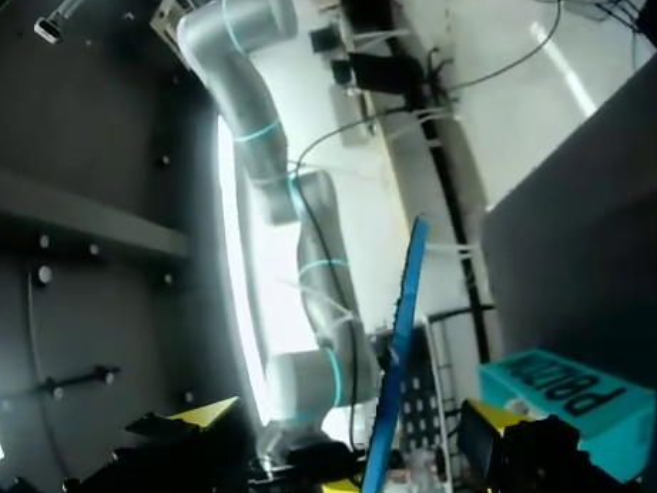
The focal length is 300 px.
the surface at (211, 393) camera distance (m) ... 2.960
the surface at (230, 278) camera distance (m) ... 2.914
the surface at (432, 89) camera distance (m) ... 2.480
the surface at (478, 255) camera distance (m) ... 2.859
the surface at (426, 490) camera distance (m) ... 2.403
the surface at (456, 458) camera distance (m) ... 2.545
